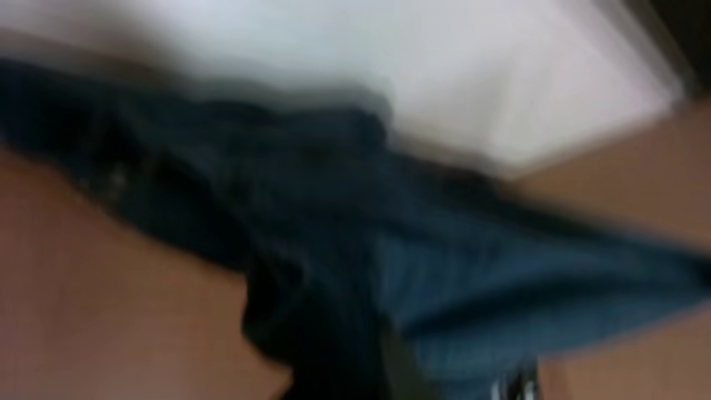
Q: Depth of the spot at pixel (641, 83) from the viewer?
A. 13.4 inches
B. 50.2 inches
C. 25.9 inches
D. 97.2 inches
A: C. 25.9 inches
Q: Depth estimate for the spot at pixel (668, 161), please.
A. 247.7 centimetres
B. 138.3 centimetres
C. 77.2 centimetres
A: C. 77.2 centimetres
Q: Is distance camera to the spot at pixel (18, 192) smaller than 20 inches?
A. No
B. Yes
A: B. Yes
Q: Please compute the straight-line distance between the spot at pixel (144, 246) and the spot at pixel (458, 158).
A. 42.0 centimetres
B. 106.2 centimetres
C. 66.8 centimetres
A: C. 66.8 centimetres
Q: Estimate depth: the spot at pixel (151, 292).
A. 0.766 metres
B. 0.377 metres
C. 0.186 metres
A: B. 0.377 metres
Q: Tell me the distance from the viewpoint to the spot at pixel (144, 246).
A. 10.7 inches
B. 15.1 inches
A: B. 15.1 inches
